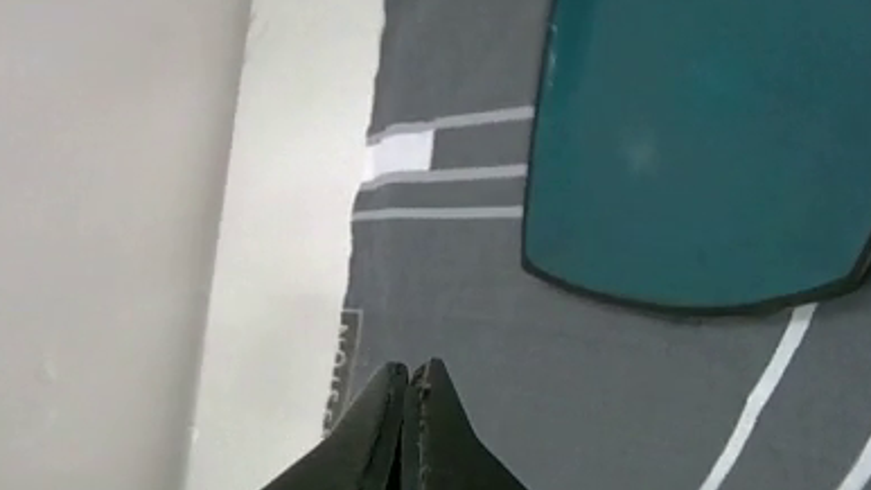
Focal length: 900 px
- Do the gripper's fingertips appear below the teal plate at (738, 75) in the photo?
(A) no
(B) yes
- B
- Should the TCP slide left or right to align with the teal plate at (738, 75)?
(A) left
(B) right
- B
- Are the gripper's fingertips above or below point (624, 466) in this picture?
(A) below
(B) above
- B
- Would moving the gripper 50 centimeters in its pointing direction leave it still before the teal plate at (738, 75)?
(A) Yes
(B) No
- B
